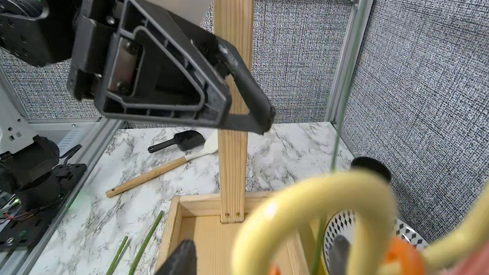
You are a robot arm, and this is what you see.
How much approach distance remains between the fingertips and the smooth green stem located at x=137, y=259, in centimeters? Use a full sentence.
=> Only counting the approach direction, the smooth green stem located at x=137, y=259 is forward of the fingertip plane by 19.5 centimeters.
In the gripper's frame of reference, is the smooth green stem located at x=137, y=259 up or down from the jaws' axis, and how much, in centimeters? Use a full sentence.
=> The TCP, moving up or down in the gripper's frame to center on the smooth green stem located at x=137, y=259, needs to go 29.3 centimeters down.
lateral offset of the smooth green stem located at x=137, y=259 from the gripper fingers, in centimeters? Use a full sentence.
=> The left/right gap between the gripper fingers and the smooth green stem located at x=137, y=259 measures 22.6 centimeters left.
